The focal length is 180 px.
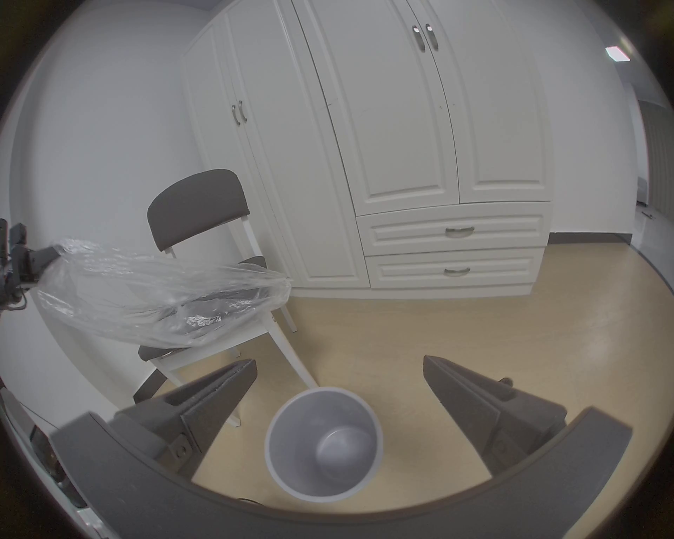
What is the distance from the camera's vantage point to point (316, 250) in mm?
880

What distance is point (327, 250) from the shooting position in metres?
0.858

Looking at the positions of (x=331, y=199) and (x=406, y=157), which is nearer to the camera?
(x=406, y=157)

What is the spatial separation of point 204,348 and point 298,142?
75.9 cm

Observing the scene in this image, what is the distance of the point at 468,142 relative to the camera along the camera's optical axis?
0.434m

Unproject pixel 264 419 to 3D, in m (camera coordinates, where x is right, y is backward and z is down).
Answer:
(-0.254, -0.500, 0.521)

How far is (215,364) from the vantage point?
2.521 ft

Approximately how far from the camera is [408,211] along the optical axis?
0.632 metres

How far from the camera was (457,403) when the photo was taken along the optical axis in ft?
0.186

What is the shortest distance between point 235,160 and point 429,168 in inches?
34.18

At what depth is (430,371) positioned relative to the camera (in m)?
0.082

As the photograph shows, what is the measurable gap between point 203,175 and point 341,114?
52.9 cm

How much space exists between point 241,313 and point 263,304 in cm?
5.0

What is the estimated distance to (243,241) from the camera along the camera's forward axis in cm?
101.9

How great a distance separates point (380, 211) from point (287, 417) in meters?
0.707

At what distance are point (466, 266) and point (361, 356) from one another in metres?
0.561

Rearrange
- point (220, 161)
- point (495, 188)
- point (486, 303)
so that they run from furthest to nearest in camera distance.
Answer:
point (220, 161) > point (486, 303) > point (495, 188)

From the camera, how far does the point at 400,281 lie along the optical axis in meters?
0.814

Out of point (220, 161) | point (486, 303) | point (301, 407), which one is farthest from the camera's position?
point (220, 161)

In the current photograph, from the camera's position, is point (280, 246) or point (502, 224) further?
point (280, 246)

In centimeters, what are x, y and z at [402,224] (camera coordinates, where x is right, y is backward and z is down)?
(25.0, -66.8, -17.7)

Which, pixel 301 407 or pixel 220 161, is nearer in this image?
pixel 301 407

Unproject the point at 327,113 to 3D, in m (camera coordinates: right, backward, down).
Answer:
(-0.035, -0.531, -0.566)
